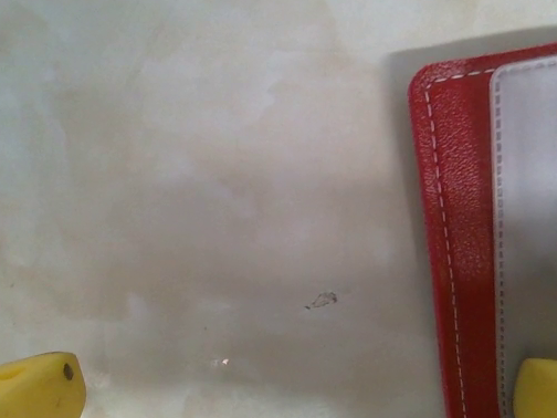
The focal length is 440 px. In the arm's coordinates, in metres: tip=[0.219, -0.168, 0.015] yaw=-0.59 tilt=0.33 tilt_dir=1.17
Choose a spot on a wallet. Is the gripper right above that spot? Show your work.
Wallet: at (536, 137)
Where the gripper would land: (299, 364)
Error right in the picture ≈ 0.048 m
Error up in the picture ≈ 0.051 m
Picture right, in the arm's axes = (cos(yaw), sin(yaw)) = (cos(-0.59), sin(-0.59)) = (0.831, -0.556)
Picture up, in the arm's axes = (-sin(yaw), cos(yaw)) = (0.556, 0.831)
Move = error right · picture right + error up · picture up = 0.048 · (0.831, -0.556) + 0.051 · (0.556, 0.831) = (0.068, 0.016) m
New position = tip + move = (0.219, -0.168) + (0.068, 0.016) = (0.287, -0.152) m
Length of the move = √(0.068² + 0.016²) = 0.070 m
Lined up (within 0.02 m)? 0.070 ≥ 0.02, so no
